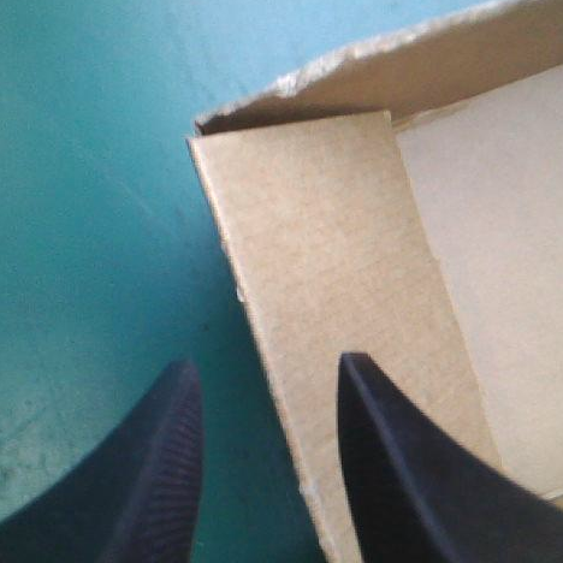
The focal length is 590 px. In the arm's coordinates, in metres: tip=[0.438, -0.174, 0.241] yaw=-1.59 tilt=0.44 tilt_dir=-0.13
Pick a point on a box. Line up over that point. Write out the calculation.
Box: pixel (431, 196)
Going straight down, the gripper lands at: (249, 337)
Gap right in the image ≈ 0.088 m
Gap up in the image ≈ 0.065 m
Image right, in the arm's axes = (cos(yaw), sin(yaw)) = (cos(-1.59), sin(-1.59)) = (-0.019, -1.000)
Image up, in the arm's axes = (-sin(yaw), cos(yaw)) = (1.000, -0.019)
Move = gap right × image right + gap up × image up = 0.088 × (-0.019, -1.000) + 0.065 × (1.000, -0.019) = (0.063, -0.089) m
Goal = tip + move = (0.438, -0.174) + (0.063, -0.089) = (0.501, -0.263) m
Distance to move = √(0.063² + (-0.089)²) = 0.109 m
Lined up before moving (within 0.02 m)? 0.109 ≥ 0.02, so no
